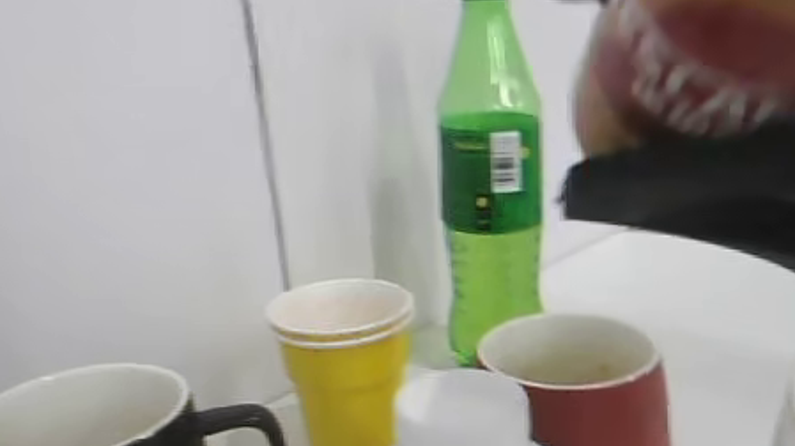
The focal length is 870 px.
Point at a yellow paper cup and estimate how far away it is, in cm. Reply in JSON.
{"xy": [363, 337], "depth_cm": 40.7}
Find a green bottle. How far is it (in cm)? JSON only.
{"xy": [489, 101], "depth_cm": 47.6}
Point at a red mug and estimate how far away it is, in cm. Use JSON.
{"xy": [588, 369], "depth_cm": 40.0}
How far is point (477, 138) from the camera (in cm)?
47.8
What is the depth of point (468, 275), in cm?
52.3
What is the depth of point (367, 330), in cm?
40.6
